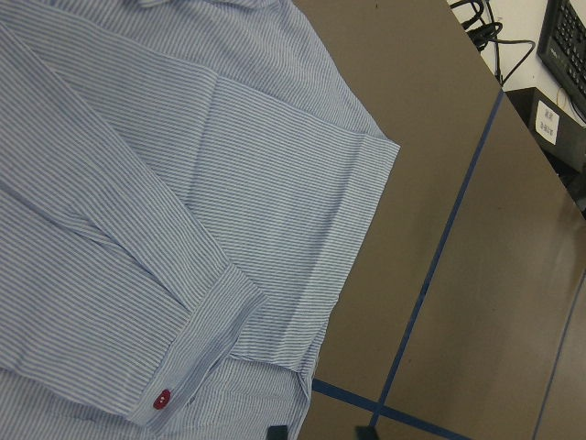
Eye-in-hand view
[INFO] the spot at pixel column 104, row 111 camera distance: 9.9 in
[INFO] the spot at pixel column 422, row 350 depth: 18.3 in
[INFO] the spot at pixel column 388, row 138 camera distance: 16.0 in
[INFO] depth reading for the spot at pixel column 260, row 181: 12.5 in
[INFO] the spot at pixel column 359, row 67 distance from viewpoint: 14.8 in
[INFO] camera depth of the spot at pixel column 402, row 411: 17.8 in
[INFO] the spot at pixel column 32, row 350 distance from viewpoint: 9.1 in
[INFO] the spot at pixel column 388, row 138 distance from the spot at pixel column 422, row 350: 9.2 in
